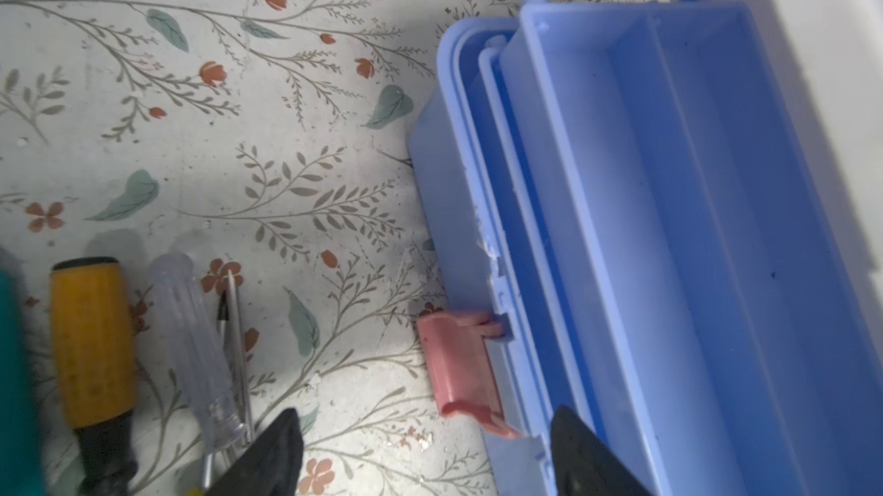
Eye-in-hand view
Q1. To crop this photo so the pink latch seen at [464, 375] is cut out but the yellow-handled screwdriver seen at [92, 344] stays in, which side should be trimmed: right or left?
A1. Right

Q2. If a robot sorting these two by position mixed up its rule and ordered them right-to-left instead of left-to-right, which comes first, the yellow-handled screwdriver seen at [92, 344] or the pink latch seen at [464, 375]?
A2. The pink latch

